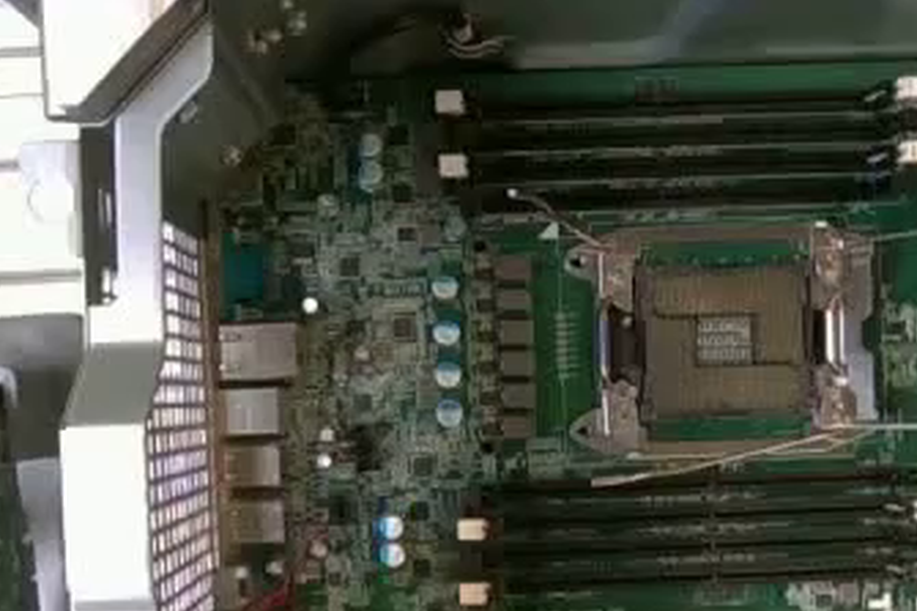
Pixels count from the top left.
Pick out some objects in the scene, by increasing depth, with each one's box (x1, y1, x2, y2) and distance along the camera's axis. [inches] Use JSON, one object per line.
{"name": "black RAM slot", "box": [468, 134, 892, 184], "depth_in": 13.8}
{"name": "black RAM slot", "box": [471, 156, 895, 211], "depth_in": 13.9}
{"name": "black RAM slot", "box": [504, 545, 917, 597], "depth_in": 14.0}

